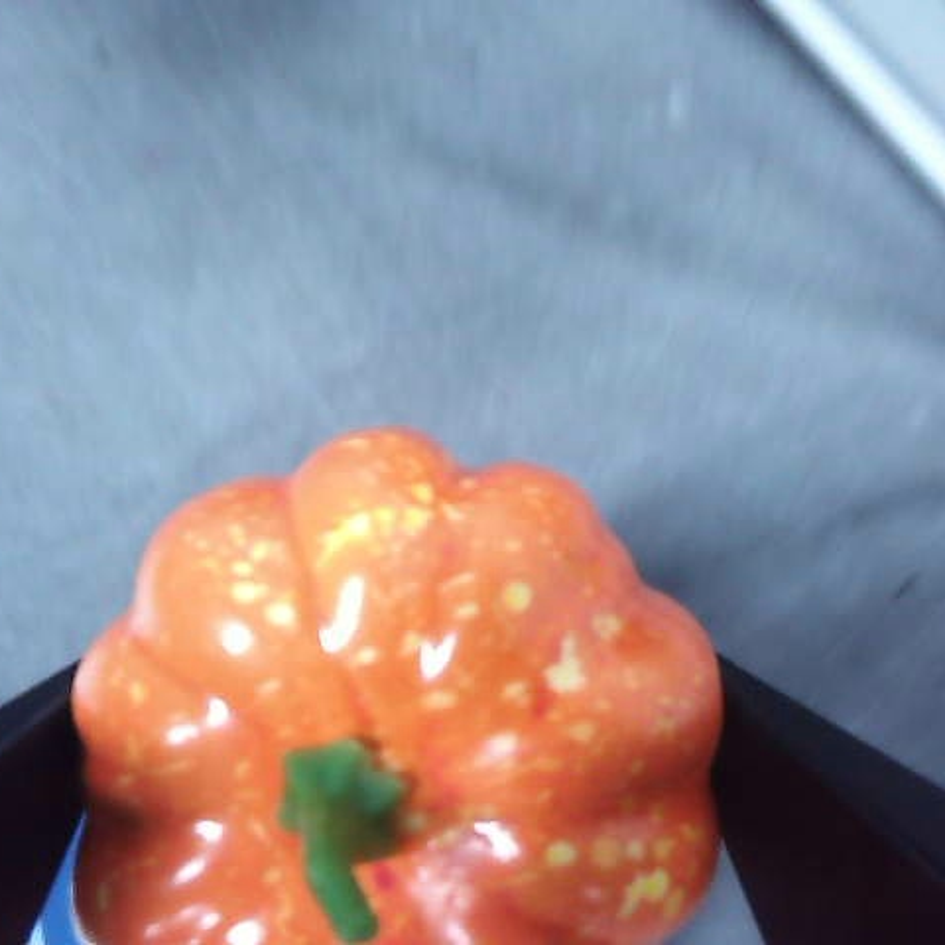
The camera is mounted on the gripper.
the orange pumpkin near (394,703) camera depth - 3 inches.
